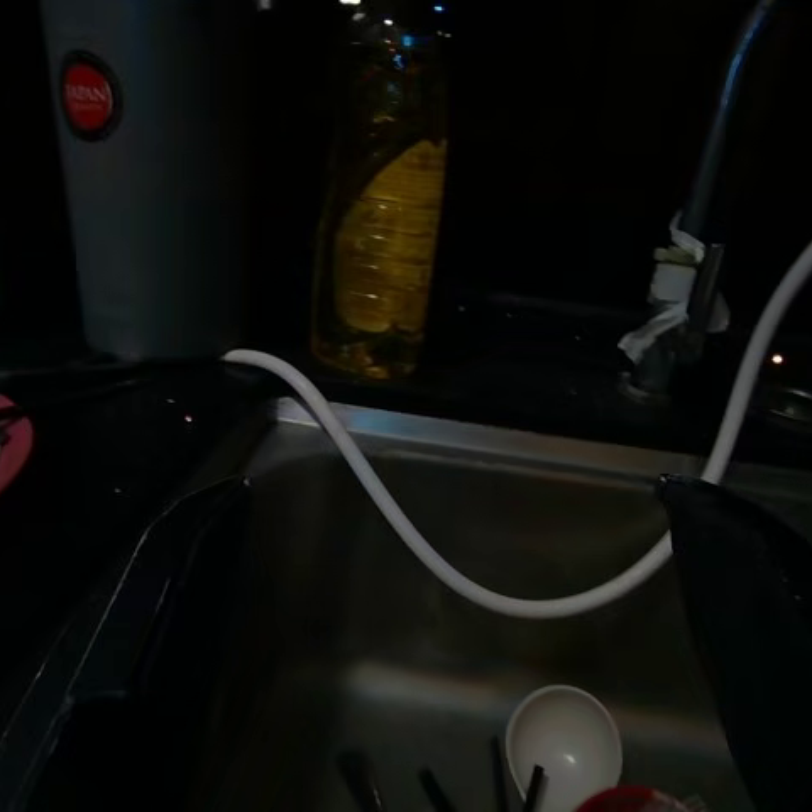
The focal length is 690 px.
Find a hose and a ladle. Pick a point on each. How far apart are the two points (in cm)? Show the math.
Hose: at (418, 540), depth: about 43.1 cm
Ladle: at (564, 741), depth: about 45.1 cm
Difference in the image plane: about 16.8 cm
Depth difference = 45.1 - 43.1 = 2.0 cm
Distance = sqrt(difference in the image plane^2 + depth difference^2) = sqrt(16.8^2 + 2.0^2) = 16.9 cm
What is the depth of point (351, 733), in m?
0.47
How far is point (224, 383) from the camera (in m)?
0.45
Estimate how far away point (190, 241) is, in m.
0.44
